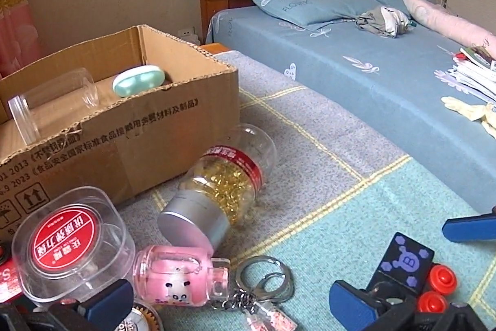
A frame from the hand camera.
1. From this photo, how wide is the pink bottle in centimetres?
I'd say 3.3 cm.
2. Can you estimate how far the mint case seen at (139, 80) is from the silver cap seen at (195, 220) in centimetres?
Straight line: 21.4 cm.
3. What's the z-distance of the silver cap from the camera in centimetres?
It's 16.0 cm away.
4. What's the camera depth reading for the mint case in centimetres?
About 29.5 cm from the camera.
5. Which one is less deep in the scene, the red label or the cardboard box?
Closer: the red label
6. What's your best estimate of how long the pink bottle is in centimetres?
5.2 cm.
